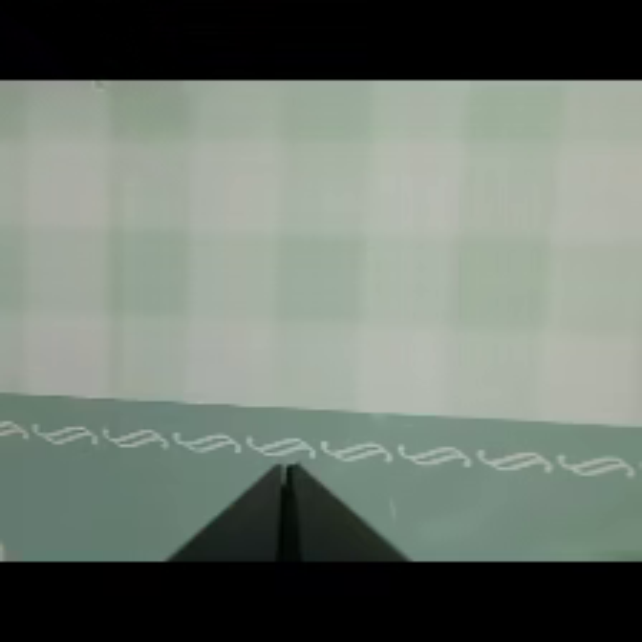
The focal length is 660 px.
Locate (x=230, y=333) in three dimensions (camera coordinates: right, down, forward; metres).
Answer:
(-0.024, -0.011, 0.321)

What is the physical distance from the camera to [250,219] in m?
0.313

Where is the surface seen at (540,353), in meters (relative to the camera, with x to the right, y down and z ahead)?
(0.121, -0.001, 0.304)

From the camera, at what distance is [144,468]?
0.334 meters

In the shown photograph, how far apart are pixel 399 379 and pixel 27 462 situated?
0.196m

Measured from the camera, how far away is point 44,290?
330mm

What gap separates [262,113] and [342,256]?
0.076 meters

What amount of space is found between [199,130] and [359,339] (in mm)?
125

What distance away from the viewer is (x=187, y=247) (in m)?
0.319

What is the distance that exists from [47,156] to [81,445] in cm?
14.5

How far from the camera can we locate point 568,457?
1.011 ft

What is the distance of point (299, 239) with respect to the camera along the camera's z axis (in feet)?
1.023

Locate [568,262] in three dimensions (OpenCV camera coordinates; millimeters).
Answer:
(131, -43, 298)

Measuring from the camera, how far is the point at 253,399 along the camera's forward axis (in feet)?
1.061

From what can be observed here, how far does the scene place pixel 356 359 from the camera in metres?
0.315

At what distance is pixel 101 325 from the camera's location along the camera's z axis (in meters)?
0.329

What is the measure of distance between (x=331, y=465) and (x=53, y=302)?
16.1 cm

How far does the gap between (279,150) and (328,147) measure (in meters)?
0.023
